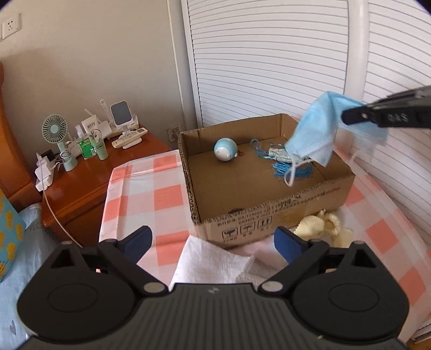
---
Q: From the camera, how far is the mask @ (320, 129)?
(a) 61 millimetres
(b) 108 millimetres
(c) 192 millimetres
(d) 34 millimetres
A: c
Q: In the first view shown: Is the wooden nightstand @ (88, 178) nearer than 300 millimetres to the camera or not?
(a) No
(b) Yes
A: a
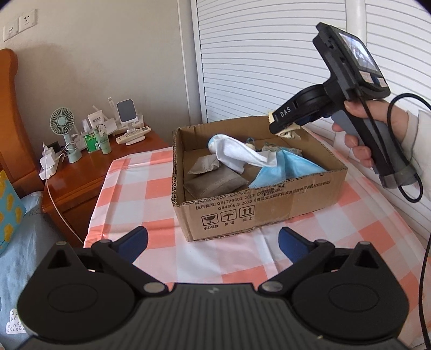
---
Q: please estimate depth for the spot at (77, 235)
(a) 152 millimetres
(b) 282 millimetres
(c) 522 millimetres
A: c
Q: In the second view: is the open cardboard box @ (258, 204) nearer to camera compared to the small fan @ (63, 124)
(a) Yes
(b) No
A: a
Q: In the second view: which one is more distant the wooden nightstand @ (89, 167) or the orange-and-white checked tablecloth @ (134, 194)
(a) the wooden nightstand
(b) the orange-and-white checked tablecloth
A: a
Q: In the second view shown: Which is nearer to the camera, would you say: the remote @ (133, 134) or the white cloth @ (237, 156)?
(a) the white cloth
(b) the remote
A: a
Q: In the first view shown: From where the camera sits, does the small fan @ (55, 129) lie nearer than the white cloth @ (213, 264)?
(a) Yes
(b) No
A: b
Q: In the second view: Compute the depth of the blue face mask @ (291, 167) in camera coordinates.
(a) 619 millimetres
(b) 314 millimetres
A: b
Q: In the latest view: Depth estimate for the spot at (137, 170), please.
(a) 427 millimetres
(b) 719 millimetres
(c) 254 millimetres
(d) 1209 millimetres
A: a
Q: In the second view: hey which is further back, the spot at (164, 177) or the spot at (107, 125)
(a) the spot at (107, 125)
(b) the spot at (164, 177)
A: a
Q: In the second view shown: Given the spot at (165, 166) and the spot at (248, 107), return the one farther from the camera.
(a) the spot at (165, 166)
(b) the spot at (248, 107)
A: b
